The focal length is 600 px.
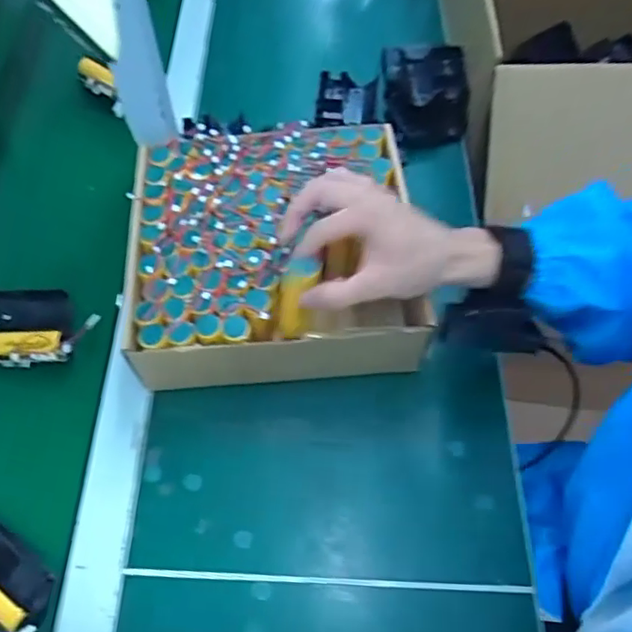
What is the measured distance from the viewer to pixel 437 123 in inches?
26.19

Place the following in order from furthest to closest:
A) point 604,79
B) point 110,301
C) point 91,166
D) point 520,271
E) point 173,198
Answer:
point 110,301 → point 91,166 → point 604,79 → point 173,198 → point 520,271

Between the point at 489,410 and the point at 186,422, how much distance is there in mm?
252

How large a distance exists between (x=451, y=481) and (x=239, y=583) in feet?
0.590

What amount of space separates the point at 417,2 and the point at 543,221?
593 mm

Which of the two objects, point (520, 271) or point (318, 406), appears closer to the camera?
point (520, 271)

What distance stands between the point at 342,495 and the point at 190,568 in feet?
0.422

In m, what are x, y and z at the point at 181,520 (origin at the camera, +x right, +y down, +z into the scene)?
(-0.104, 0.159, 0.448)

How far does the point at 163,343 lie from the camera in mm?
450

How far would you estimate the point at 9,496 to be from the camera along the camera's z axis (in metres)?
0.926

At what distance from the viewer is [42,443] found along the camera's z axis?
956 mm

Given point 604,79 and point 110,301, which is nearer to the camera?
point 604,79

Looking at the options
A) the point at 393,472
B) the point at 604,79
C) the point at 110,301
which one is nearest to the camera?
the point at 393,472

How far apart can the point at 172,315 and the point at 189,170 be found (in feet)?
0.507

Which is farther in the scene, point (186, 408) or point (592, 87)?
point (592, 87)

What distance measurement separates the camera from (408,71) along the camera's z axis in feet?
2.290

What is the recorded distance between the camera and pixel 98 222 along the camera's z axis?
0.829 meters

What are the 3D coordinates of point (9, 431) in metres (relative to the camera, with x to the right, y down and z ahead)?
(-0.503, 0.190, 0.928)

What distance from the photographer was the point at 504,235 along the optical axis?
17.38 inches

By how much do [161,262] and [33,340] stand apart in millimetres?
140

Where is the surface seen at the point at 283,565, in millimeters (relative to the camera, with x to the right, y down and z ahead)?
(-24, 185, 434)

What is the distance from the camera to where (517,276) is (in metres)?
0.425

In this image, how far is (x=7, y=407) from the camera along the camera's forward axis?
0.922 m
